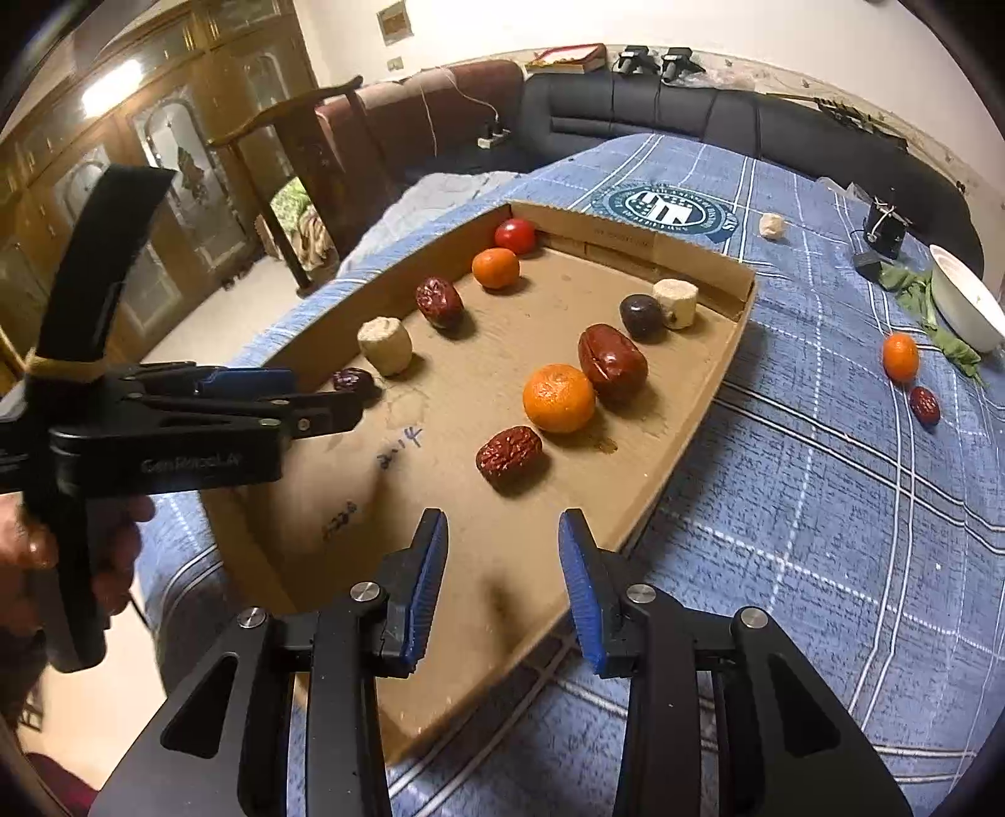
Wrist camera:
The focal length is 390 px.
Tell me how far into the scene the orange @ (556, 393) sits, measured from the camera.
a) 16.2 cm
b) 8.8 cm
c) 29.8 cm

a) 16.2 cm

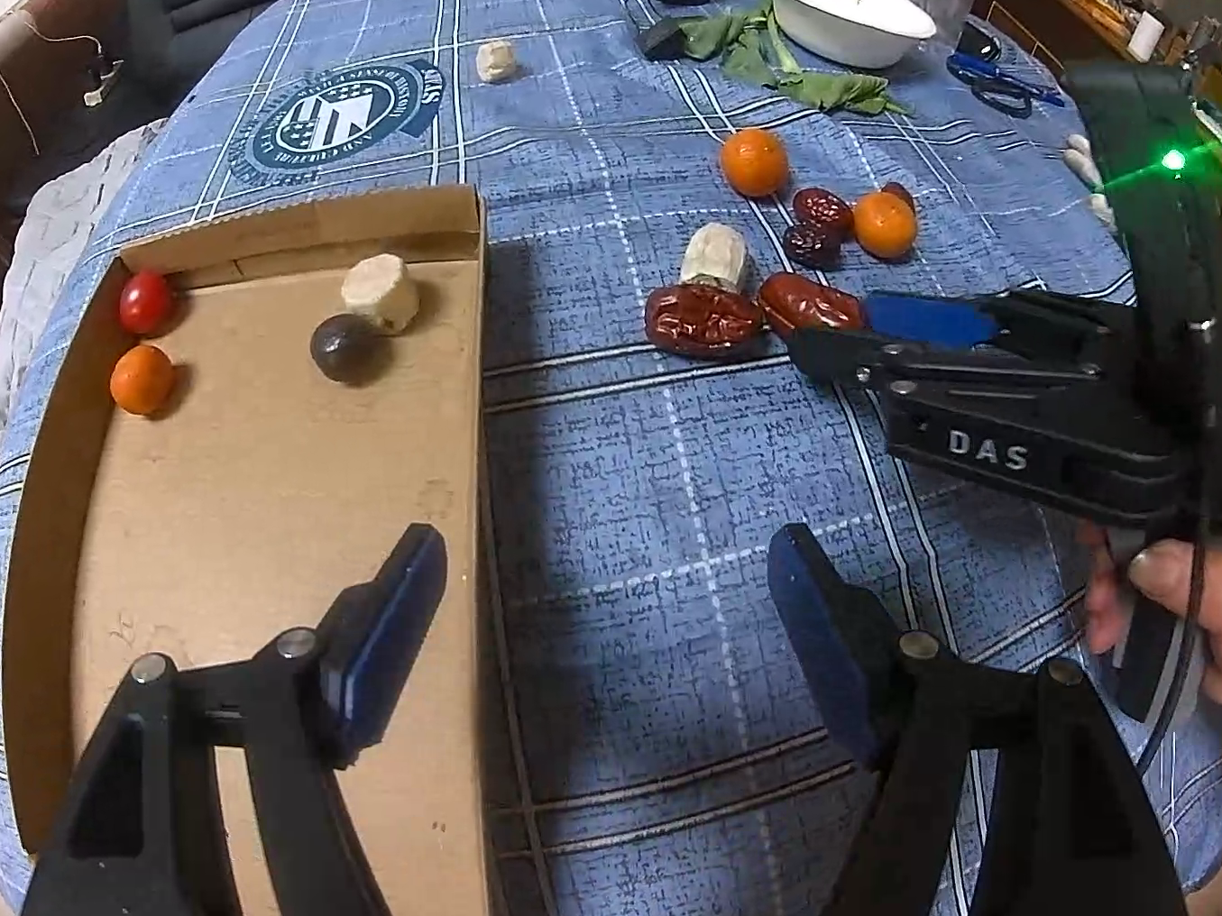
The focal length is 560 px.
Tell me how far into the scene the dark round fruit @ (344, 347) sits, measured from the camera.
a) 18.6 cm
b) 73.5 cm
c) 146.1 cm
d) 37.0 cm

a) 18.6 cm

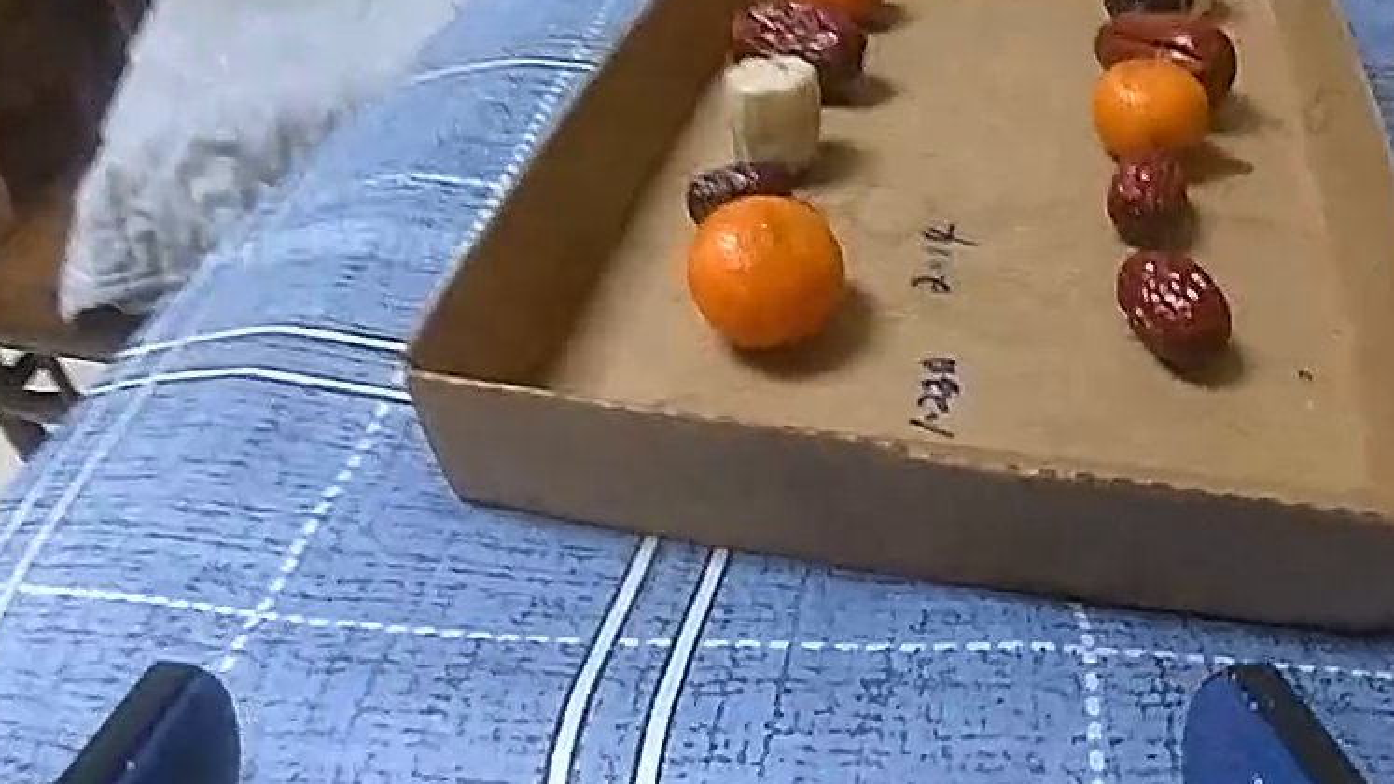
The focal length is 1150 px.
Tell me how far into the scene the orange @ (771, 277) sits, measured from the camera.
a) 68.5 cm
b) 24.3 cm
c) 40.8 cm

b) 24.3 cm

